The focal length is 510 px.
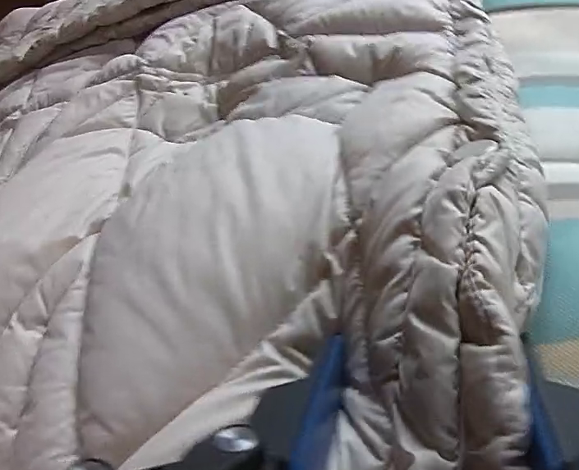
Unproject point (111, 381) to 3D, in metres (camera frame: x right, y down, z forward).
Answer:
(-0.043, 0.034, 0.112)

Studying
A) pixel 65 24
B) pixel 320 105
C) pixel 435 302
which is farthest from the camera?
pixel 65 24

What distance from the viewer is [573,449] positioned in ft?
0.22

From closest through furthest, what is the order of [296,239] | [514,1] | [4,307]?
[296,239]
[4,307]
[514,1]

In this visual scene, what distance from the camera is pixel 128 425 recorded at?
107 mm

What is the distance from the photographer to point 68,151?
214 mm

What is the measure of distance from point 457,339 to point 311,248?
0.141 feet

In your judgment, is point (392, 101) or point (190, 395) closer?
point (190, 395)

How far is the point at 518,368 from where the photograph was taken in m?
0.09

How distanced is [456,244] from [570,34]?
0.19m

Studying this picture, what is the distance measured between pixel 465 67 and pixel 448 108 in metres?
0.03

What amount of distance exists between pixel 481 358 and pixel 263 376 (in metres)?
0.05

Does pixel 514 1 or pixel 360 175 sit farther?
pixel 514 1

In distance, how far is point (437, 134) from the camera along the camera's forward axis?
14.5 cm

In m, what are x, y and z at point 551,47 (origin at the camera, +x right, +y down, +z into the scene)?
(0.128, -0.096, 0.219)

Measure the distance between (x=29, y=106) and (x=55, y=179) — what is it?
177 mm

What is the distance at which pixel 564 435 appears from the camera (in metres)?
0.07

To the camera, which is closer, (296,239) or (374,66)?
(296,239)

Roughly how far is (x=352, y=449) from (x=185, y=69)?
248 millimetres

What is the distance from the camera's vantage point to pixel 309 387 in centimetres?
9.4

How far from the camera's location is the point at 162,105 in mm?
263

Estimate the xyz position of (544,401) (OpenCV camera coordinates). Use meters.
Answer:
(0.044, 0.031, 0.079)

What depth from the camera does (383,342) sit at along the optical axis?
10.4 cm
